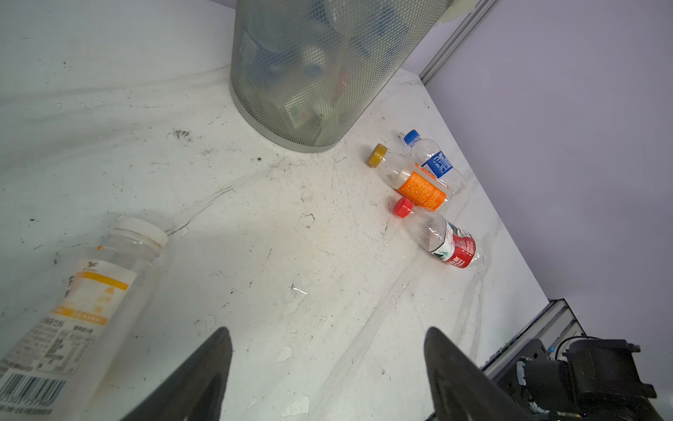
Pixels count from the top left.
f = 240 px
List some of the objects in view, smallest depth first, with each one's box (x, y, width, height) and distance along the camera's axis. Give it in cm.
1. clear plastic bottle: [0, 218, 168, 203]; 14.0 cm
2. metal mesh trash bin: [231, 0, 222, 152]; 28.3 cm
3. clear plastic bottle: [394, 197, 89, 71]; 40.2 cm
4. clear plastic bottle: [368, 143, 84, 68]; 42.5 cm
5. clear plastic bottle: [404, 130, 62, 65]; 50.0 cm

